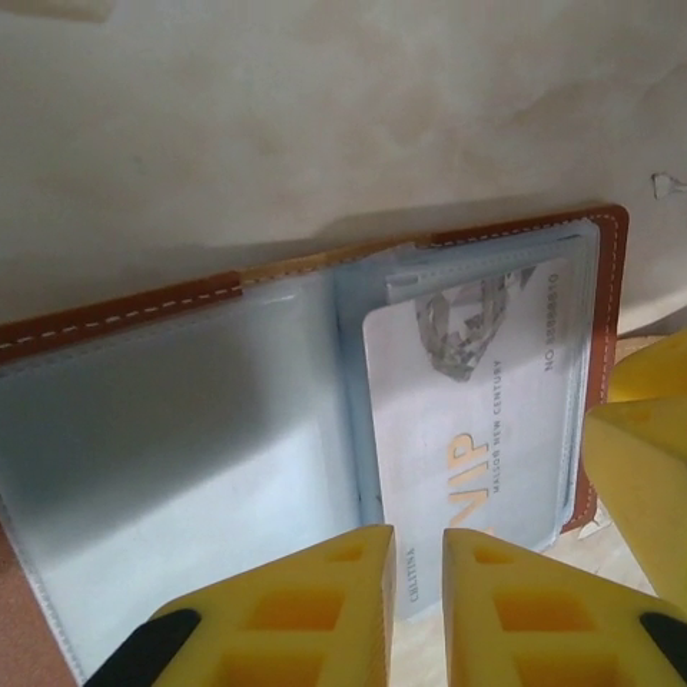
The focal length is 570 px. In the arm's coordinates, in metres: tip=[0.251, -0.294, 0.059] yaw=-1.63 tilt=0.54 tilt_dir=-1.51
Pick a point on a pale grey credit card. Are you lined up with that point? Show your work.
Pale grey credit card: at (468, 431)
Going straight down, the gripper lands at: (341, 458)
Gap right in the image: about 0.031 m
Gap up in the image: about -0.001 m
Image right, in the arm's axes = (cos(yaw), sin(yaw)) = (cos(-1.63), sin(-1.63)) = (-0.059, -0.998)
Image up, in the arm's axes = (-sin(yaw), cos(yaw)) = (0.998, -0.059)
Move = gap right * image right + gap up * image up = 0.031 * (-0.059, -0.998) + (-0.001) * (0.998, -0.059) = (-0.003, -0.031) m
Target = tip + move = (0.251, -0.294) + (-0.003, -0.031) = (0.248, -0.325) m
Length of the move = sqrt((-0.003)^2 + (-0.031)^2) = 0.031 m
Lined up (within 0.02 m)? 0.031 >= 0.02, so no
